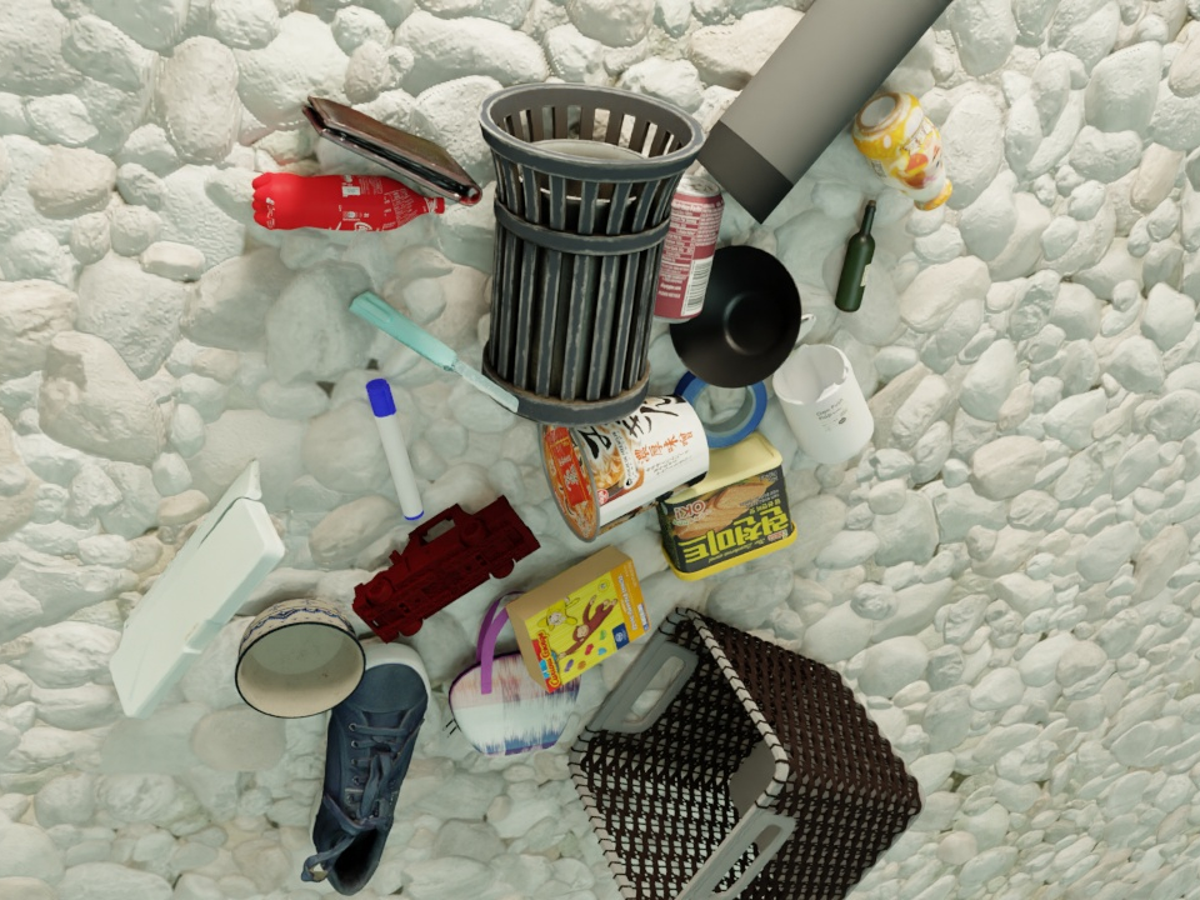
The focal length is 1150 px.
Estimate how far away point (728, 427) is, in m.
1.086
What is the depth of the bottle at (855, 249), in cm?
105.0
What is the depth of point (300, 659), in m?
1.035
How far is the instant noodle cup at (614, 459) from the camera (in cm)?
103.9
